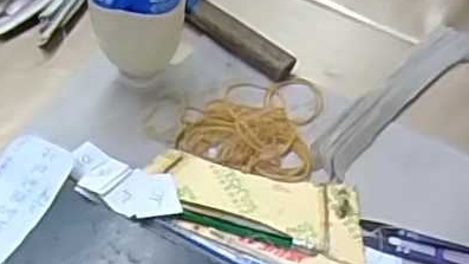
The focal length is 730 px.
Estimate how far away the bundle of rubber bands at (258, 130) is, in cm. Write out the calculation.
Edge pixels: (182, 114), (320, 114)
Physical size ≈ 10.2 cm
Apparent size = 320 - 182 = 138 px
Distance from the camera = focal length * physical size / apparent size = 730 * 10.2 / 138 = 54.0 cm
